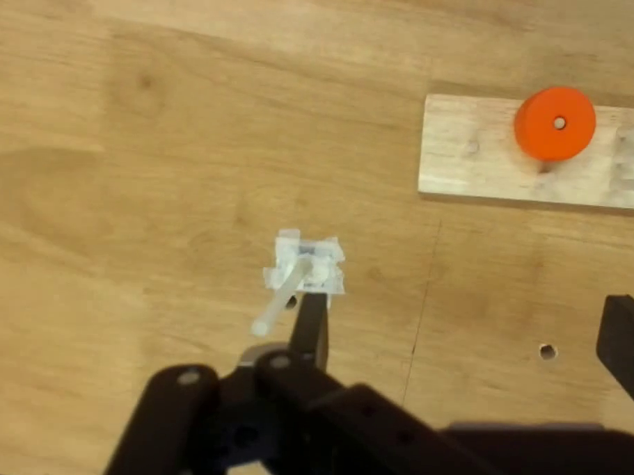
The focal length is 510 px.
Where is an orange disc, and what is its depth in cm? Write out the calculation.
Pixel: (555, 120)
Opposite edges: (513, 124), (595, 124)
Size in pixels = 595 - 513 = 82 px
Actual size ≈ 4.0 cm
Depth = focal length × actual size / size in pixels = 510 × 4.0 / 82 = 24.9 cm
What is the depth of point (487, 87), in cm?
28.7
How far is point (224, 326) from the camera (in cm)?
31.1
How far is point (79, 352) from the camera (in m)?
0.316
